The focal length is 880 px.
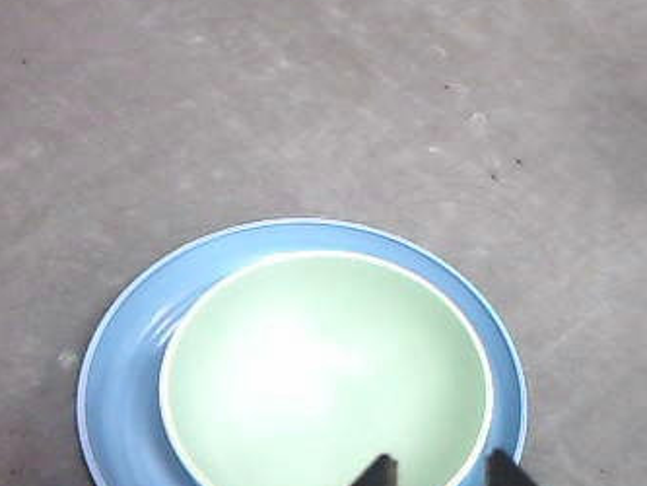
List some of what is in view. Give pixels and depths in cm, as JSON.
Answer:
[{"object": "plate", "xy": [121, 385], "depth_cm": 41.6}, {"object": "bowl", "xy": [323, 385], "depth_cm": 42.2}]

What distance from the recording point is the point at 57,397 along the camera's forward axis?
42.3cm

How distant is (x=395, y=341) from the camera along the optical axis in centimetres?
42.7

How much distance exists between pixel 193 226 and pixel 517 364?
19.5 centimetres

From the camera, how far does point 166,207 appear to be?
50.7 cm

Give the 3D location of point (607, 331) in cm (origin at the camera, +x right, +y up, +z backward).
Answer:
(15.5, -4.8, -46.7)

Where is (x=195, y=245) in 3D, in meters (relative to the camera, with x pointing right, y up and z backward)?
(-0.063, -0.002, -0.454)

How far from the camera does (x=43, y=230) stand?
489mm

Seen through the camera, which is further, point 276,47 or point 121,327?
point 276,47

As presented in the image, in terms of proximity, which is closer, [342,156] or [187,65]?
[342,156]

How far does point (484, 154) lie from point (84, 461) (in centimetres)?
29.8

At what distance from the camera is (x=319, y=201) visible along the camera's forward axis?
1.702ft

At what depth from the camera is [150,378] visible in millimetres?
428

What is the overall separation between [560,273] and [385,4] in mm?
270

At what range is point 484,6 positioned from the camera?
669mm

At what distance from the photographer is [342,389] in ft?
1.382

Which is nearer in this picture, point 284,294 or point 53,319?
point 284,294

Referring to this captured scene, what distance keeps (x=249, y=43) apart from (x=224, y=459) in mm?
320
